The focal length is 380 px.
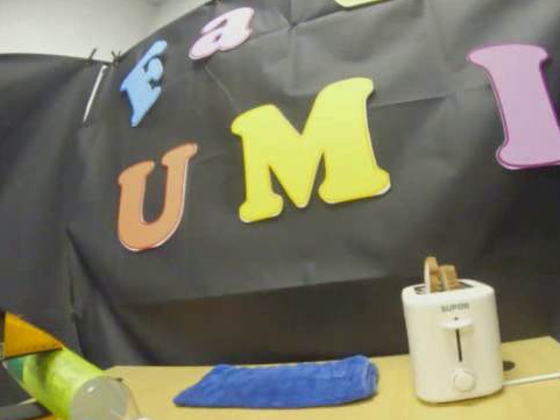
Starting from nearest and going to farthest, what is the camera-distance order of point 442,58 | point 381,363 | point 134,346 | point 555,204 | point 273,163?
point 555,204, point 381,363, point 442,58, point 273,163, point 134,346

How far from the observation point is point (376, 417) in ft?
1.256

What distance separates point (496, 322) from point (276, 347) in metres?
0.498

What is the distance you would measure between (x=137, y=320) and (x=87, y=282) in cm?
32.1

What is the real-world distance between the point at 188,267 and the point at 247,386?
1.398 ft

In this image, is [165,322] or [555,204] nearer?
[555,204]

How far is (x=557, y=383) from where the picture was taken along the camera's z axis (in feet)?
1.085

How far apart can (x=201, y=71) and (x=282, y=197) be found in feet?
2.026

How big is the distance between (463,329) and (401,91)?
0.577m

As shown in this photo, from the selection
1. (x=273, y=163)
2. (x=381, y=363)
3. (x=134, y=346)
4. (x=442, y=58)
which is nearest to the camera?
(x=381, y=363)

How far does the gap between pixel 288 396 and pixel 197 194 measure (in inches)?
24.56

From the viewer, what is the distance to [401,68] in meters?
0.746

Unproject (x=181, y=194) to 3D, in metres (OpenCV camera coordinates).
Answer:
(-0.271, -0.057, 0.989)

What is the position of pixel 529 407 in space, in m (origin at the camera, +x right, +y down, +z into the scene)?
(0.276, 0.250, 0.292)

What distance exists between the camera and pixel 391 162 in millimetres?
708

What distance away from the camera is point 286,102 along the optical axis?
88.3 centimetres

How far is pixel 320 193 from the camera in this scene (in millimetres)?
777

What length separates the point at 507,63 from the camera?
586 millimetres

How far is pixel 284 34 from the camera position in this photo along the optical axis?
97.6 cm

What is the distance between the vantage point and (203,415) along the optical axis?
48.4 cm

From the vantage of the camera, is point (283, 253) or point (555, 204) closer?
point (555, 204)

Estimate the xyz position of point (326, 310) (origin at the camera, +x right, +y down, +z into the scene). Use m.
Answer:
(0.090, 0.225, 0.709)
